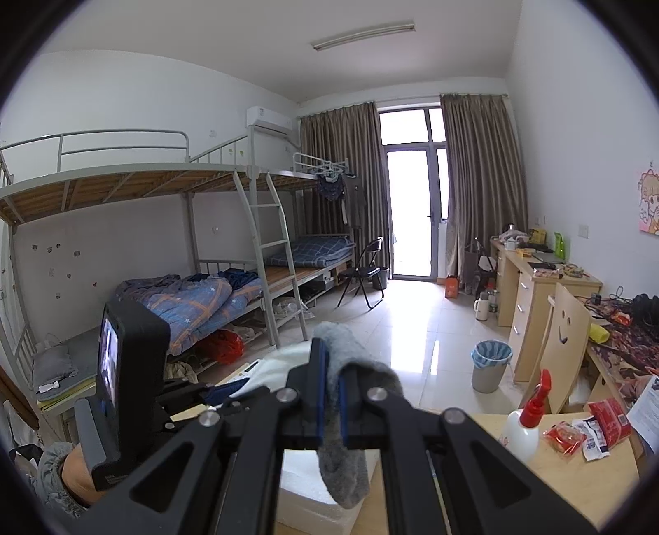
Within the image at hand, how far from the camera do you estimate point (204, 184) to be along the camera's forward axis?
194.7 centimetres

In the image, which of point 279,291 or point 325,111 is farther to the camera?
point 325,111

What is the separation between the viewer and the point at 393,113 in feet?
10.189

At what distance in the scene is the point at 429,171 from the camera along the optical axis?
3.136 meters

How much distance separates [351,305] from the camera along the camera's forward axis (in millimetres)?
2913

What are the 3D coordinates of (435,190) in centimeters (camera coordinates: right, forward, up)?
(148.7, 317.1, 126.5)

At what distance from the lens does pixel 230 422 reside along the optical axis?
0.064 m

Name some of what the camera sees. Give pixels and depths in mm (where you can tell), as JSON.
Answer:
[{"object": "grey sock", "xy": [346, 461], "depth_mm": 87}, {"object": "red-capped spray bottle", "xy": [523, 424], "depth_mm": 178}, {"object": "foam box", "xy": [305, 490]}]

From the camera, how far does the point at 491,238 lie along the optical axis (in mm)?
2633

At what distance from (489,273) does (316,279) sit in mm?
2045

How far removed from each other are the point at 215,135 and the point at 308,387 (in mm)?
3159

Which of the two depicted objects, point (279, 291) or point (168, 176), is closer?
point (168, 176)

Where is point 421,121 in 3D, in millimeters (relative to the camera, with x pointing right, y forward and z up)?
(1324, 2968, 2313)

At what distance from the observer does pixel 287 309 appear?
2.333 meters

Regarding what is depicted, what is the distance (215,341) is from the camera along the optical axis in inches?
68.48

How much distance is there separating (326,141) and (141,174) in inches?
121.16

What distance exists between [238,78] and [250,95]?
33.5 cm

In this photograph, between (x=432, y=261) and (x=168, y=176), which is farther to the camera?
(x=432, y=261)
